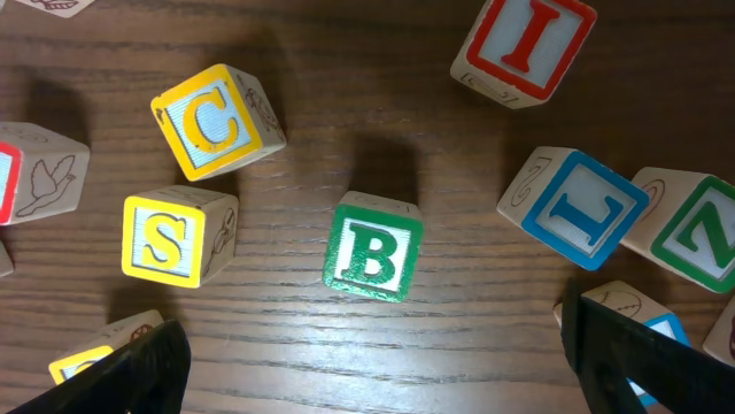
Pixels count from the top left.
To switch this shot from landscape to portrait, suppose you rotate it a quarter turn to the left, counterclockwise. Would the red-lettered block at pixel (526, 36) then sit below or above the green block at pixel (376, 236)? Above
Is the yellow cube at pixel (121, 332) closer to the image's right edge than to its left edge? No
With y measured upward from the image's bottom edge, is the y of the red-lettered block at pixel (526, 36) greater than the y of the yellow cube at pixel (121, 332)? Yes
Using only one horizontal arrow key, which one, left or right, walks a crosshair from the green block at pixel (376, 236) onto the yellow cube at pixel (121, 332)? Left
